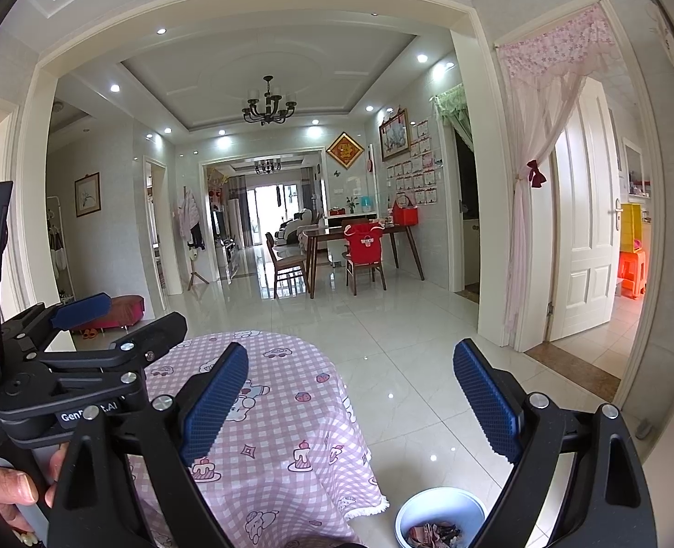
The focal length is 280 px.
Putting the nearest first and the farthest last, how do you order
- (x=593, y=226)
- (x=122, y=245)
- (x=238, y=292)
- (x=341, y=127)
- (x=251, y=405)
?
(x=251, y=405) → (x=593, y=226) → (x=122, y=245) → (x=238, y=292) → (x=341, y=127)

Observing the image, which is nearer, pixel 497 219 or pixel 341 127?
pixel 497 219

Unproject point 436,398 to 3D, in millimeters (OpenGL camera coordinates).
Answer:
(509, -656, -1326)

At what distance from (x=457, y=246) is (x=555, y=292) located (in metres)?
1.388

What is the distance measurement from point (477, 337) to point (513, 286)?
1.754 feet

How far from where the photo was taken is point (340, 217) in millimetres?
4568

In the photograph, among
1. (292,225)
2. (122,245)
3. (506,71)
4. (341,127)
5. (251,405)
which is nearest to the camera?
(251,405)

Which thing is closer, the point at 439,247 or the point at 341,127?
the point at 439,247

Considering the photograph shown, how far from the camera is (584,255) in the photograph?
139.9cm

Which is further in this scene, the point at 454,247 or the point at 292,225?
the point at 292,225

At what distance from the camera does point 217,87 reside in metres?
2.607

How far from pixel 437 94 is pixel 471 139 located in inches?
31.11

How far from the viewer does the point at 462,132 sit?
216.1cm

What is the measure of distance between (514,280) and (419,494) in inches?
53.92

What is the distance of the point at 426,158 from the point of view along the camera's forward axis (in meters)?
2.917

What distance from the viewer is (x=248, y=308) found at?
310.5 centimetres

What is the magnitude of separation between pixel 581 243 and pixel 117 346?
2.164 meters

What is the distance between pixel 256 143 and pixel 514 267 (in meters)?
4.298

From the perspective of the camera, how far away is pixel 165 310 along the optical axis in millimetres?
3234

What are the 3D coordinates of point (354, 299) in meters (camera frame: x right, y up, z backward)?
(0.183, -0.277, -3.064)

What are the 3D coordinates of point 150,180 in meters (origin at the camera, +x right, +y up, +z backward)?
(-2.916, 1.404, -3.550)

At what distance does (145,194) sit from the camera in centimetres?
292.5

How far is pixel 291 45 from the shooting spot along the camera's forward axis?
201.4 cm
